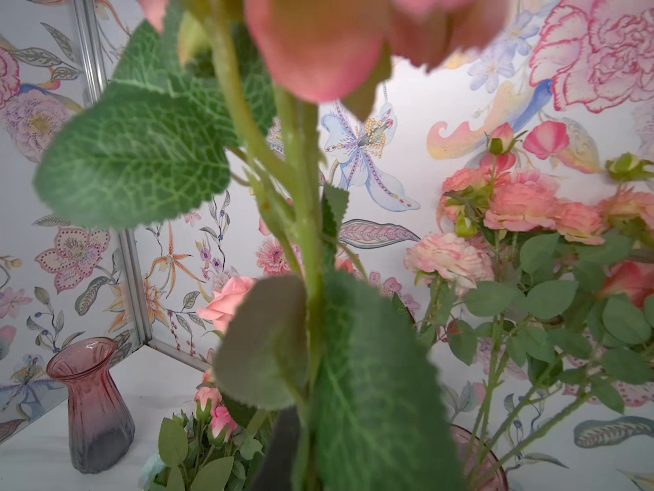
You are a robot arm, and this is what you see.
Question: How far does the camera sit from the surface at column 551, row 53? [centimeters]
Answer: 35.4 cm

Question: How far does the camera sit from the surface at column 525, row 97? [centimeters]
Answer: 37.4 cm

Question: How far does the camera sit from the surface at column 460, row 220? [centimeters]
Answer: 38.1 cm

Question: How far does the camera sit from the surface at column 102, row 451? [centimeters]
Answer: 49.9 cm

Question: How far does the camera sit from the surface at column 178, row 393? [centimeters]
Answer: 67.2 cm

Question: How far does the camera sit from the surface at column 533, row 45? [centimeters]
Answer: 35.7 cm

Question: need distance the surface at column 551, row 53 to the surface at column 460, row 220
[centimeters]
Answer: 21.7 cm

Question: Determine the distance from the surface at column 533, row 45 to the surface at column 520, row 127. [centimeters]
Answer: 9.1 cm

